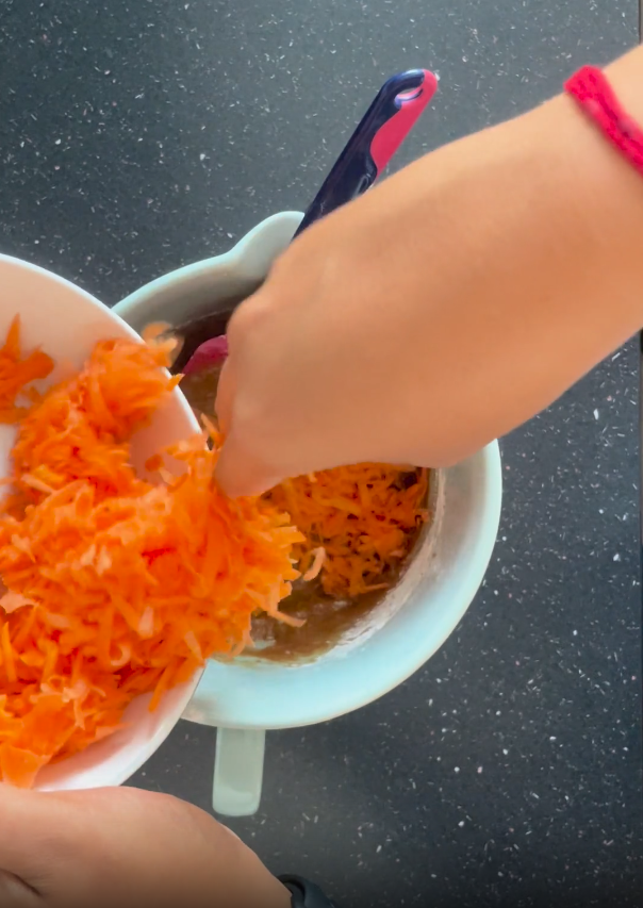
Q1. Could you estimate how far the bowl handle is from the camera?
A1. roughly 21.9 in

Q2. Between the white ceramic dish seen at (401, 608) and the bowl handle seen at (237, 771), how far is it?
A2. roughly 4.8 in

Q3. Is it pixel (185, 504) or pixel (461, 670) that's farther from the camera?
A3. pixel (461, 670)

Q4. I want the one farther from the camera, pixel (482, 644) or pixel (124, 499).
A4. pixel (482, 644)

